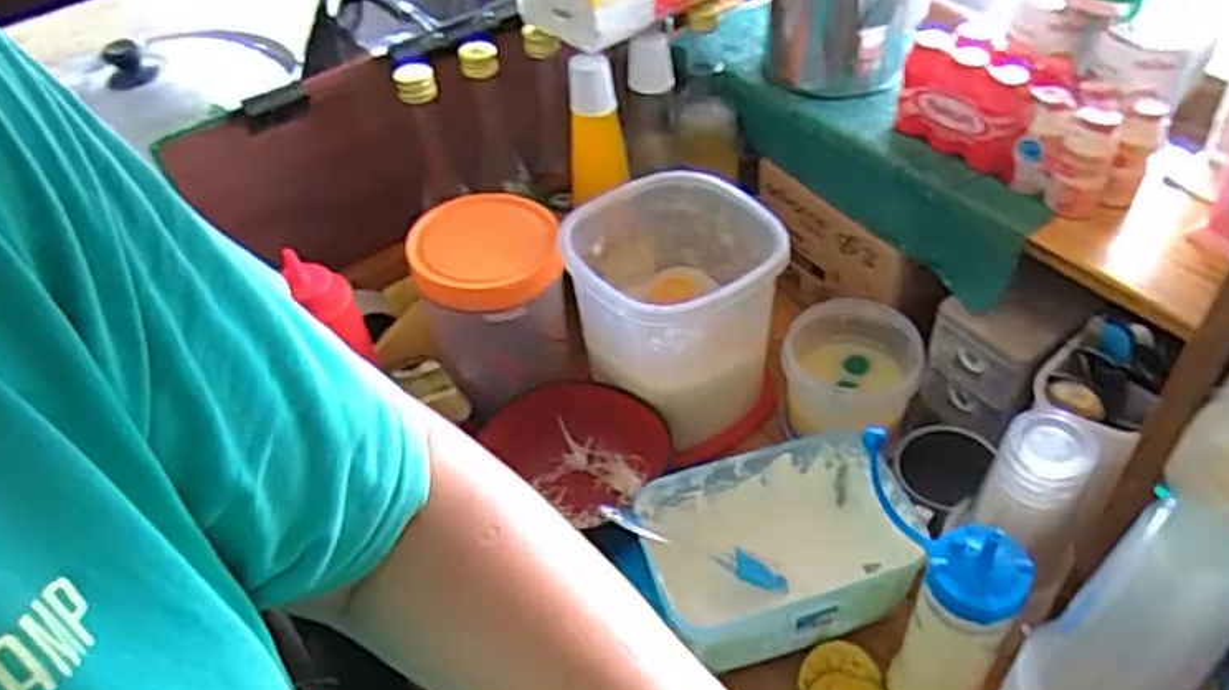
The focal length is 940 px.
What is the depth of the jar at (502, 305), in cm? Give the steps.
Edges: (463, 194), (530, 391)
Actual size: about 18.1 cm
Size in pixels = sqrt((530 - 463)^2 + (391 - 194)^2) = 208 px
Depth = focal length * actual size / size in pixels = 940 * 18.1 / 208 = 81.8 cm
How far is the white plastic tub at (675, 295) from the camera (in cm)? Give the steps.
Edges: (677, 169), (677, 452)
Actual size: about 24.7 cm
Size in pixels = 452 - 169 = 283 px
Depth = focal length * actual size / size in pixels = 940 * 24.7 / 283 = 82.0 cm
